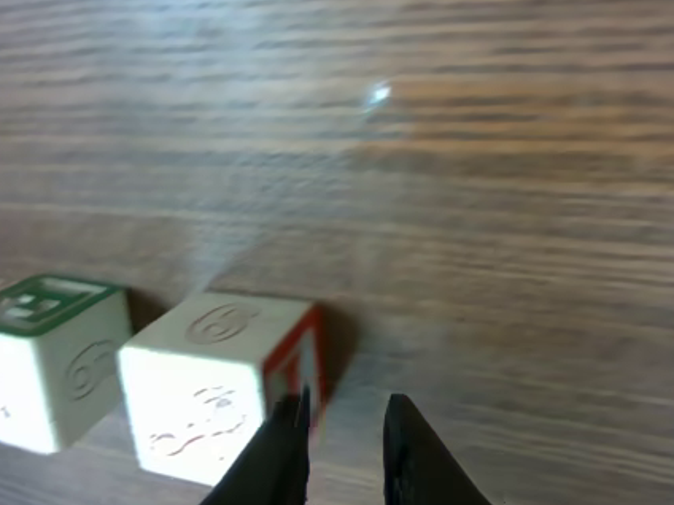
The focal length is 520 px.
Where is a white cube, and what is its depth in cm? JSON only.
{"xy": [226, 354], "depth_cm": 9.7}
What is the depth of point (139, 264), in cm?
13.0
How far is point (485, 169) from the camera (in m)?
0.097
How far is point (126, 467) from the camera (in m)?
0.155
